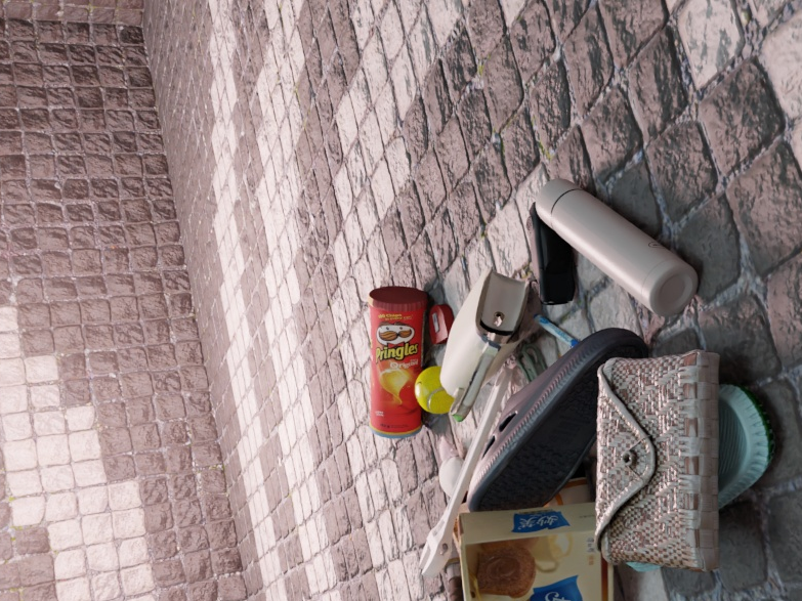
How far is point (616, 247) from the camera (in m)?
0.881
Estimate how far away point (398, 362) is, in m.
1.351
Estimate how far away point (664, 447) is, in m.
0.781
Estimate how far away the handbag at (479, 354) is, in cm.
110.1
